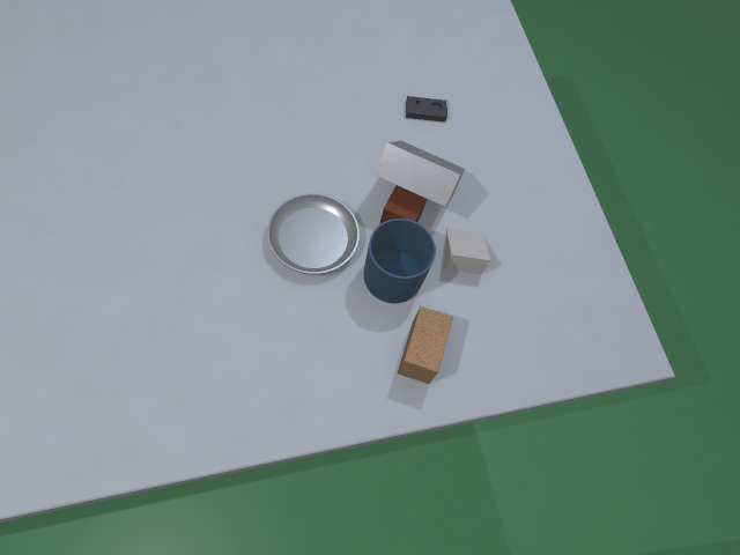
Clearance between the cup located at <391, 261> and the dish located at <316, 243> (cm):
1.9
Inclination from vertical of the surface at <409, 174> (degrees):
46
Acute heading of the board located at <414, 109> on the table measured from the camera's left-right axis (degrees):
2
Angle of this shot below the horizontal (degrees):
65
